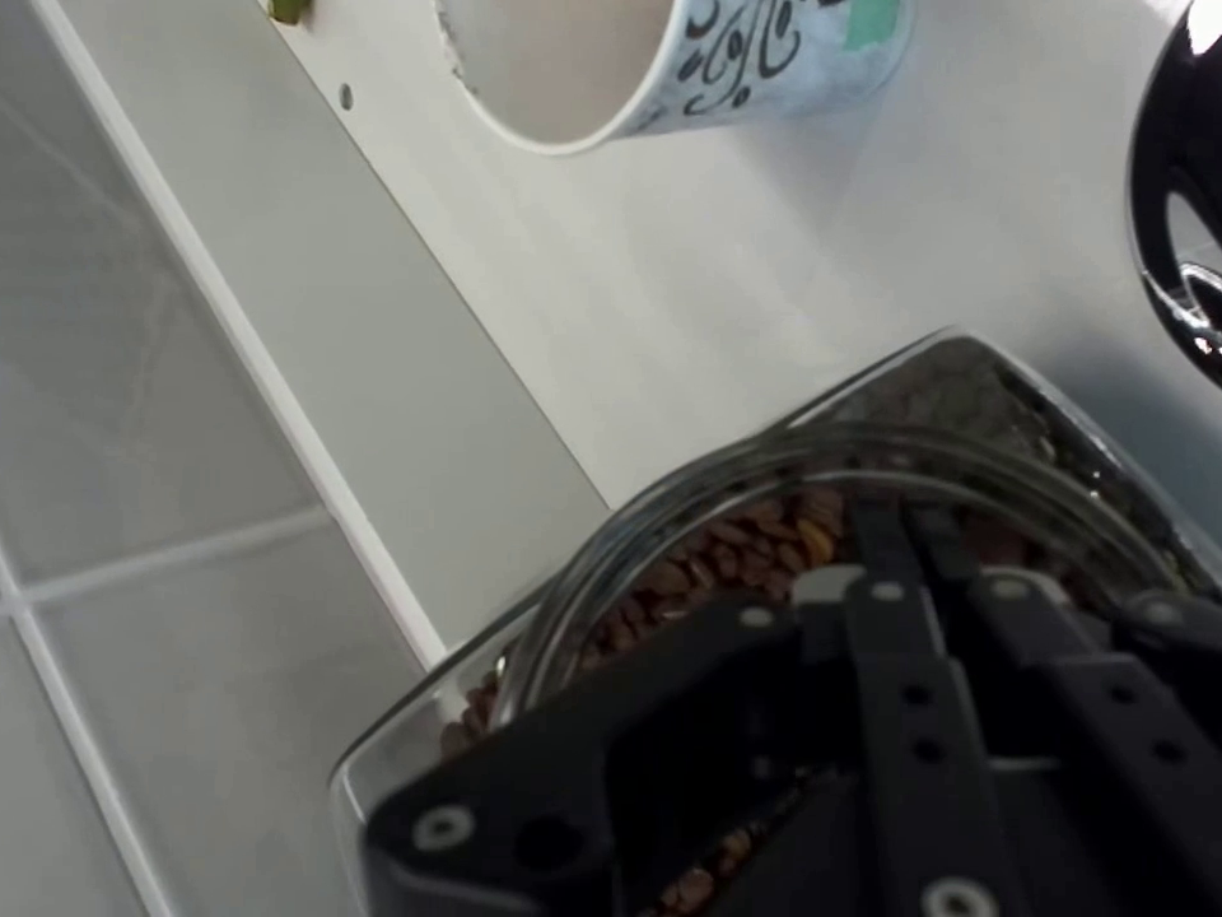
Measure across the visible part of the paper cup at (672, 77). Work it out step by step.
True span ~ 12.5 cm
Opposite edges: (457, 77), (887, 77)
Span in the image = 887 - 457 = 430 px
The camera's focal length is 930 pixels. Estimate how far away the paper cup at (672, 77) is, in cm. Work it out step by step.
Distance from the camera = focal length * true span / span in the image = 930 * 12.5 / 430 = 27.0 cm
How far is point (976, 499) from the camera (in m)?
0.172
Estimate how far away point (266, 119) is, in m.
0.473
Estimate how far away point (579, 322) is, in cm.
40.7
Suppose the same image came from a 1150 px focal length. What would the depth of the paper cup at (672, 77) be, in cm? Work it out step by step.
Distance from the camera = focal length * true span / span in the image = 1150 * 12.5 / 430 = 33.4 cm
